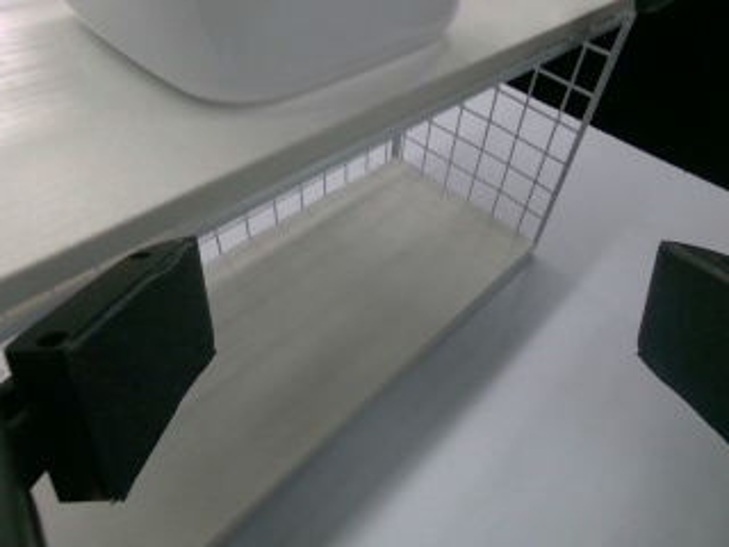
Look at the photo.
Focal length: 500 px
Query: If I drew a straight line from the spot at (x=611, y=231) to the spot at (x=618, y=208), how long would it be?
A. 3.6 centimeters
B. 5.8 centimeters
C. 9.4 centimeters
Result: A
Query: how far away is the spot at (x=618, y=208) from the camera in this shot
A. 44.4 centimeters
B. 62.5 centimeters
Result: A
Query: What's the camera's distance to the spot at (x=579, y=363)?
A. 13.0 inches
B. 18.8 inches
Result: A
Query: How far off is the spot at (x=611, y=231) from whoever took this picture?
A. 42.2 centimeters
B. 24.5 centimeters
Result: A
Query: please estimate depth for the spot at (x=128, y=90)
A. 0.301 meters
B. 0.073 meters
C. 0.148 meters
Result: C
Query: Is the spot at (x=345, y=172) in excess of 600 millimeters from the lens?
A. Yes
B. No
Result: B
